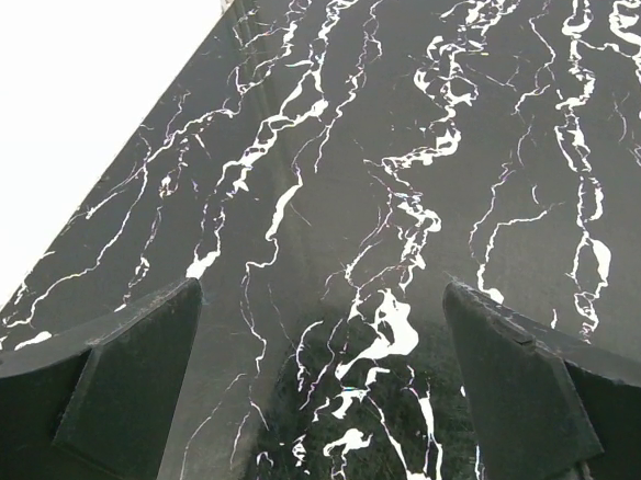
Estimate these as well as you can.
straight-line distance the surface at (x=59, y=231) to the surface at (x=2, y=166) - 0.056 m
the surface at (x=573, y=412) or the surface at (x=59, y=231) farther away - The surface at (x=59, y=231)
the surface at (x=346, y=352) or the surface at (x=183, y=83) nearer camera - The surface at (x=346, y=352)
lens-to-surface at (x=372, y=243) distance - 0.269 m
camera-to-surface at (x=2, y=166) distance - 0.291 m
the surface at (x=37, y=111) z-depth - 0.309 m
